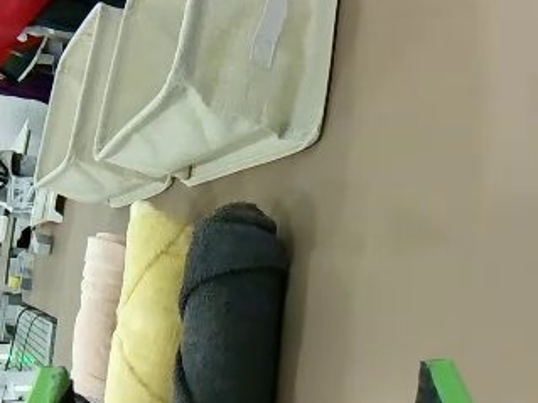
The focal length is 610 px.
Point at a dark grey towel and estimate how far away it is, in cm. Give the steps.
Pixel: (235, 265)
Endpoints: (182, 336), (278, 345)
Size in pixels = sqrt((278 - 182)^2 + (345 - 336)^2) = 96 px
True size: about 7.4 cm
Distance from the camera = focal length * true size / size in pixels = 610 * 7.4 / 96 = 47.0 cm
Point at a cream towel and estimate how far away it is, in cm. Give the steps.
Pixel: (105, 258)
Endpoints: (84, 394), (109, 234)
Size in pixels = sqrt((109 - 84)^2 + (394 - 234)^2) = 162 px
True size: about 21.4 cm
Distance from the camera = focal length * true size / size in pixels = 610 * 21.4 / 162 = 80.6 cm
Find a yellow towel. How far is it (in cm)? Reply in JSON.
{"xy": [157, 240], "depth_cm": 61.4}
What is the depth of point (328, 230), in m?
0.462
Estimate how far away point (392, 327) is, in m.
0.381
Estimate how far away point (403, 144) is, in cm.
40.5
